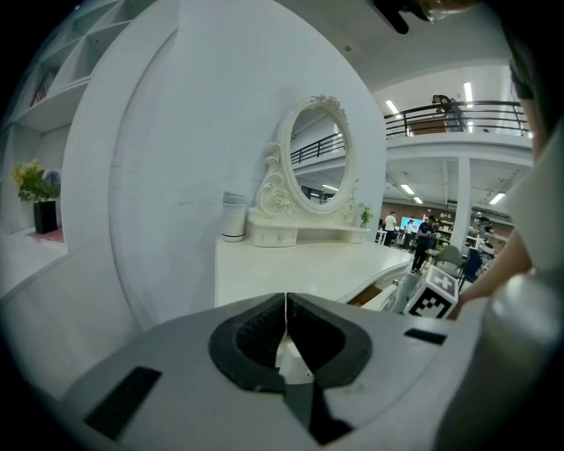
Prompt: Of the white jar near (233, 216) and the surface at (333, 117), which lies nearer to the camera?
Response: white jar near (233, 216)

Prompt: Would you say the surface at (378, 203) lies more than 60 cm from where the camera is?
Response: yes

Prompt: Taking 50 cm as the threshold, is the surface at (353, 206) beyond it from the camera?
Response: yes

Prompt: What's the distance to the surface at (242, 168) from the camera position in cm?
Response: 53.8

